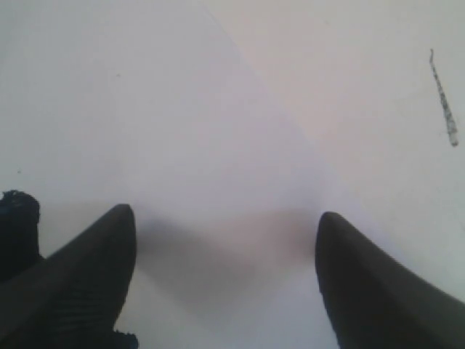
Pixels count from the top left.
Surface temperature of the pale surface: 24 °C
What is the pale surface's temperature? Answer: The pale surface's temperature is 24 °C.
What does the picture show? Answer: A pale, nearly bare surface with a thin dark mark at the upper right, and dark gripper parts along the bottom edge.
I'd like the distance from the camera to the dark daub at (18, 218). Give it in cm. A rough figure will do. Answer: 12 cm
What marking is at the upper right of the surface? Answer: A thin dark streak
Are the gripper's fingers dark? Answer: Yes, the gripper's fingers are dark.
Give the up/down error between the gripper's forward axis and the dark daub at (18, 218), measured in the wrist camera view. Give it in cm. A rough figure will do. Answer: 1 cm up
